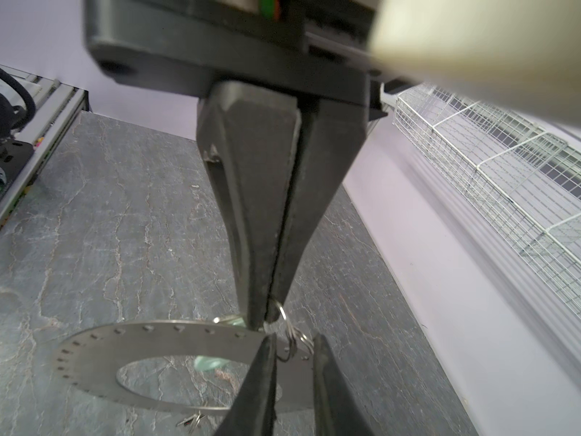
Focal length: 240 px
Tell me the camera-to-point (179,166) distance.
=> 53.6 cm
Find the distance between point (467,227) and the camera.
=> 51.7 cm
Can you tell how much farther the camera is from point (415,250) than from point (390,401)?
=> 20.2 cm
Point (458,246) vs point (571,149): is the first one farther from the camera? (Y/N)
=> Y
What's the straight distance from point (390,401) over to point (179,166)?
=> 57.2 cm
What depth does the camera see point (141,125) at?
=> 60.3 cm
